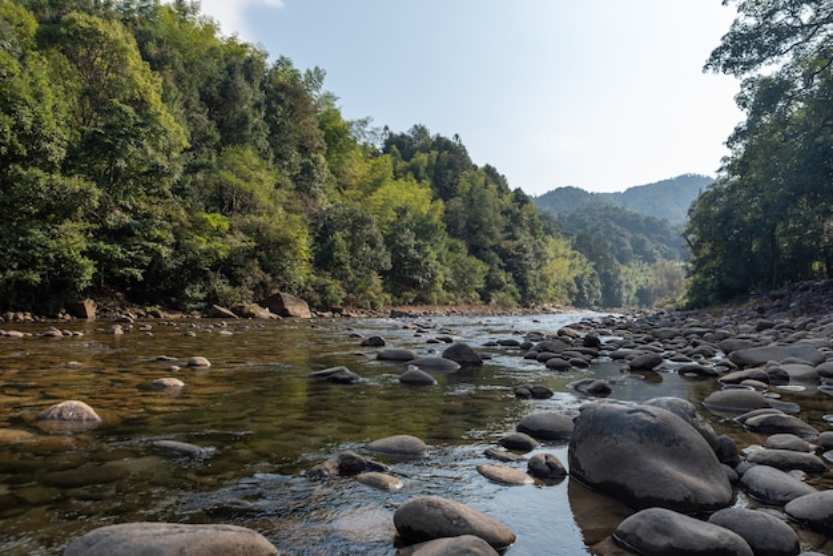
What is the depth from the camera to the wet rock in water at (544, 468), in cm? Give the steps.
Opposite edges: (527, 468), (565, 469)
Actual span parallel to the image plane ≈ 26.0 cm
Apparent span = √((565 - 527)² + (469 - 468)²) = 38 px
Focal length ≈ 500 px
Depth = focal length × actual span / apparent span = 500 × 26.0 / 38 = 342.1 cm
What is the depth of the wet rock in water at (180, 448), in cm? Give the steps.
Opposite edges: (151, 444), (203, 452)
Actual span parallel to the image plane ≈ 35.3 cm
Apparent span = √((203 - 151)² + (452 - 444)²) = 53 px
Depth = focal length × actual span / apparent span = 500 × 35.3 / 53 = 333.0 cm
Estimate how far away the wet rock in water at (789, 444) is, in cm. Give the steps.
Opposite edges: (765, 443), (813, 448)
Actual span parallel to the image plane ≈ 35.7 cm
Apparent span = √((813 - 765)² + (448 - 443)²) = 48 px
Depth = focal length × actual span / apparent span = 500 × 35.7 / 48 = 371.9 cm
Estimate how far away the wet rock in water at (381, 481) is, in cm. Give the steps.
Opposite edges: (356, 476), (402, 485)
Actual span parallel to the image plane ≈ 28.6 cm
Apparent span = √((402 - 356)² + (485 - 476)²) = 47 px
Depth = focal length × actual span / apparent span = 500 × 28.6 / 47 = 304.3 cm
